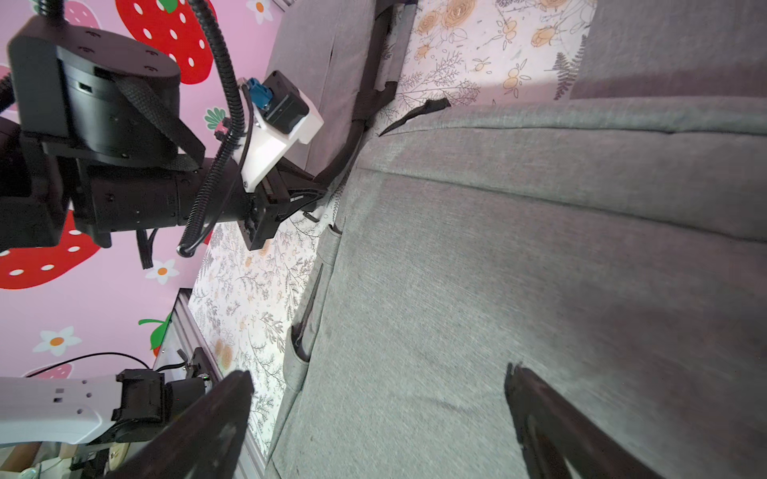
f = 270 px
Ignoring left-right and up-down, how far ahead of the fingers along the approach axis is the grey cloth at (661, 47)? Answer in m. around 0.136 metres
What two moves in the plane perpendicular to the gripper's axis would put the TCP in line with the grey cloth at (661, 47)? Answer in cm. right by 17.4 centimetres, then up by 11.1 centimetres
